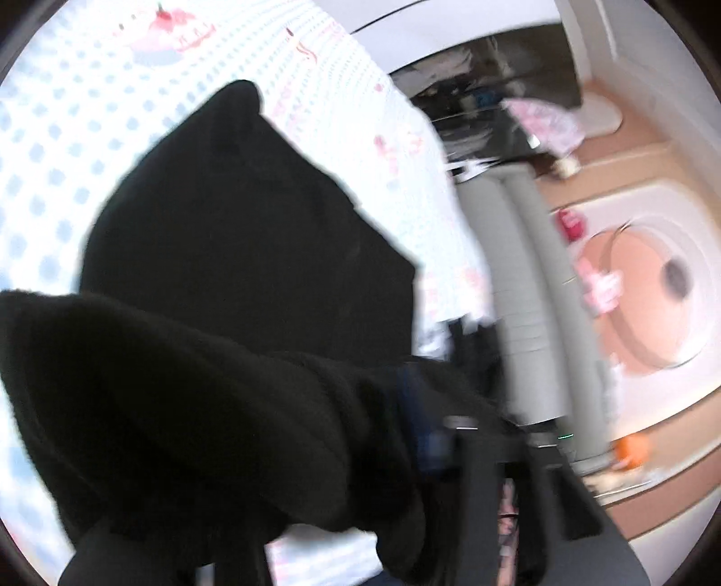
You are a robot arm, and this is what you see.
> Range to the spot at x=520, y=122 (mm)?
1311 mm
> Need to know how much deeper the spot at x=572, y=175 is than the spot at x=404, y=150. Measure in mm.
428 mm
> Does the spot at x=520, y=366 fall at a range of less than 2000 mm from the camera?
yes
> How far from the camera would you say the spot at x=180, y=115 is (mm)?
181 mm
